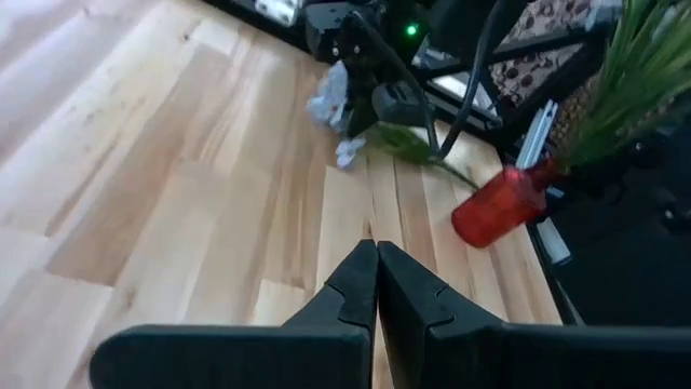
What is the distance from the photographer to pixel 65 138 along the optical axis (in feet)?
0.82

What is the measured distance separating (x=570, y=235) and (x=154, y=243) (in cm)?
79.9

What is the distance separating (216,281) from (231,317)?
0.03 metres

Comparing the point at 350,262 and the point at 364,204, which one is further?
the point at 364,204

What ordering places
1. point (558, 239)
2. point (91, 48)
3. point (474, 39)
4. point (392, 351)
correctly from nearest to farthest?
point (392, 351) → point (474, 39) → point (91, 48) → point (558, 239)

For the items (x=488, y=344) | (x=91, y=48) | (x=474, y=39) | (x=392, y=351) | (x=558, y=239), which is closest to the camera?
(x=488, y=344)

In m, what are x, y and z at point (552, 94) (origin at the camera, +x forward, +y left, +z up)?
(0.528, -0.311, 0.156)

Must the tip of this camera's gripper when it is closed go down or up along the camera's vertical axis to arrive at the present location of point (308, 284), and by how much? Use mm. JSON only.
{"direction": "down", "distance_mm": 50}

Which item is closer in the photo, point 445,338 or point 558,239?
point 445,338

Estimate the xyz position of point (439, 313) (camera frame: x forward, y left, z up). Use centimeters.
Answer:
(6.3, -1.7, -2.1)

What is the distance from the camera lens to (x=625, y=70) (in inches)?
10.45

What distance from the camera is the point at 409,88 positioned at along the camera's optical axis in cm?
31.3

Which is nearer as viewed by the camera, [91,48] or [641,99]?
[641,99]

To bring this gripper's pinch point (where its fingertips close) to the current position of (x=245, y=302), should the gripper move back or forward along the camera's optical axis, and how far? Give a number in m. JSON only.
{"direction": "forward", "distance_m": 0.136}

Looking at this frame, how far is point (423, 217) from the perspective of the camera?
39.8 centimetres

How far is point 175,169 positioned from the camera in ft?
0.92

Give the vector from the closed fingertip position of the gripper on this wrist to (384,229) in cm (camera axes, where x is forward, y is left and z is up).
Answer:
(24.7, -2.7, -1.4)

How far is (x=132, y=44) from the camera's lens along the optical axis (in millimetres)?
337

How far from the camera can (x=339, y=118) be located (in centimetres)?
38.2

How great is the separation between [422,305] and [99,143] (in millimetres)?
288

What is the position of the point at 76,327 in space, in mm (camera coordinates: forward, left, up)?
(192, 151, -73)

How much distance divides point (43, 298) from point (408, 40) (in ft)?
1.06

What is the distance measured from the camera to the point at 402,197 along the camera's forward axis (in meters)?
0.40

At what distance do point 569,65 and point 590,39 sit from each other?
40mm

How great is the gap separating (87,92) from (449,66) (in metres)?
0.43

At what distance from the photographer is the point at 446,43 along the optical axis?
0.26m

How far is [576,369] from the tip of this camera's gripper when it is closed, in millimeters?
75
